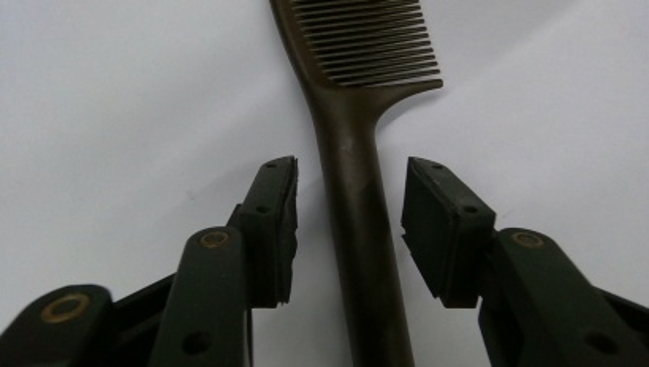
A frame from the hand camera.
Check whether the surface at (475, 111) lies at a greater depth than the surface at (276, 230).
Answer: yes
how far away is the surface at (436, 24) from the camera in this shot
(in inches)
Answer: 4.7
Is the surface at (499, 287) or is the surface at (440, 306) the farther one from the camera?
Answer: surface at (440, 306)
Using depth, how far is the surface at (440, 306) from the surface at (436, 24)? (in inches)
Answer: 3.9
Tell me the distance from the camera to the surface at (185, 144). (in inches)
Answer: 4.8
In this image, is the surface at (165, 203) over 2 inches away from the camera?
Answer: yes
